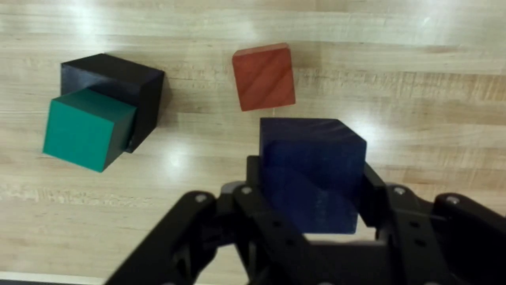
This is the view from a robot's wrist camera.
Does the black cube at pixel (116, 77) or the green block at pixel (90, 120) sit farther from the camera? the black cube
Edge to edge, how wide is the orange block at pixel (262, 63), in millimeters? approximately 49 millimeters
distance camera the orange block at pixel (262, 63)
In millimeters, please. approximately 242 millimeters
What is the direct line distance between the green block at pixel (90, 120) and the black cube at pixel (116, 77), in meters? approximately 0.055 meters
